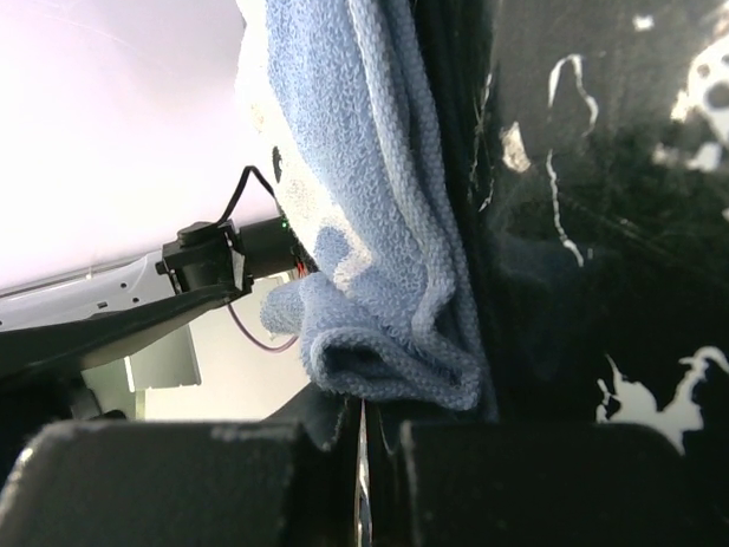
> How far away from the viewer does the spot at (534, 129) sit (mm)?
I'd say 56 millimeters.
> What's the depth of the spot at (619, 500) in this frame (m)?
Depth: 0.030 meters.
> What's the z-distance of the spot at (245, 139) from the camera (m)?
Looks like 0.773 meters.
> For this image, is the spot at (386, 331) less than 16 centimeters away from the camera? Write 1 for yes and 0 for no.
1
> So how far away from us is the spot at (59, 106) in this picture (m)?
I'd say 0.641 meters.
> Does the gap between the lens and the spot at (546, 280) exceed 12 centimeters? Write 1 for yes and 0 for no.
0
